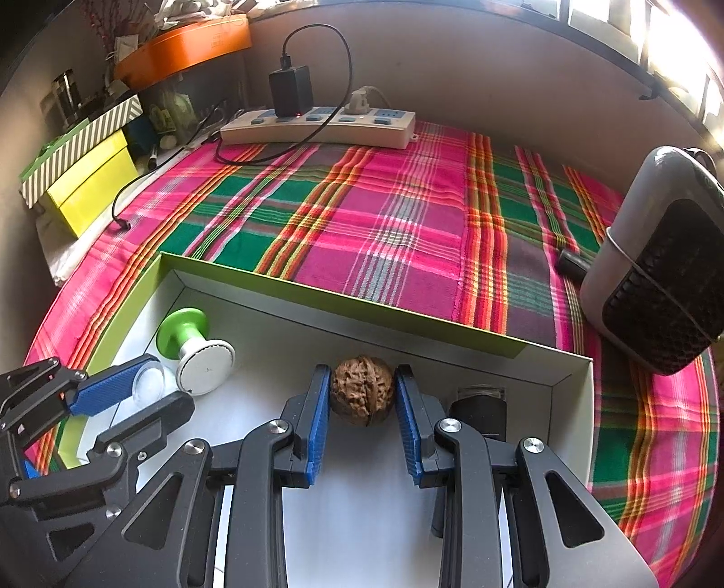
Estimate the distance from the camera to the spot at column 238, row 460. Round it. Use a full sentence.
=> As far as I can tell, the spot at column 238, row 460 is 6 centimetres from the camera.
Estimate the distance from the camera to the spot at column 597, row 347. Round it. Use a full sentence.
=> As far as I can tell, the spot at column 597, row 347 is 13 centimetres from the camera.
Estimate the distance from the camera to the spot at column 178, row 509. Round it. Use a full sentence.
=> As far as I can tell, the spot at column 178, row 509 is 4 centimetres from the camera.
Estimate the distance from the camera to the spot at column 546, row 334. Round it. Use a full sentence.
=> As far as I can tell, the spot at column 546, row 334 is 14 centimetres from the camera.
